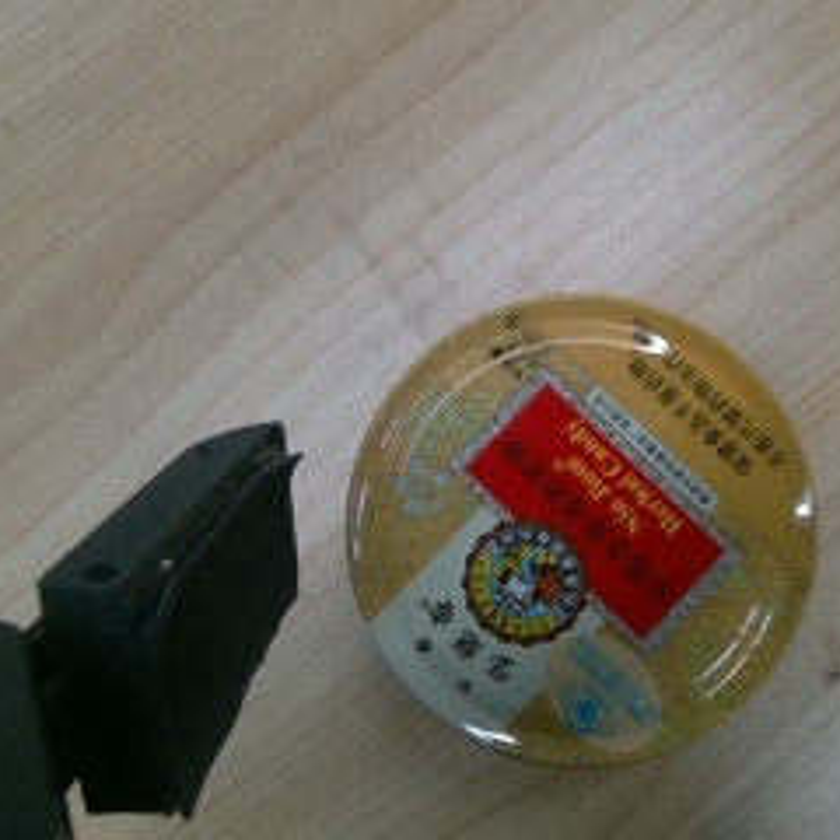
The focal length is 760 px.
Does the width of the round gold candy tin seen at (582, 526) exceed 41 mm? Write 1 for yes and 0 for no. 1
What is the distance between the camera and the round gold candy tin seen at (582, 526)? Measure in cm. 11.6
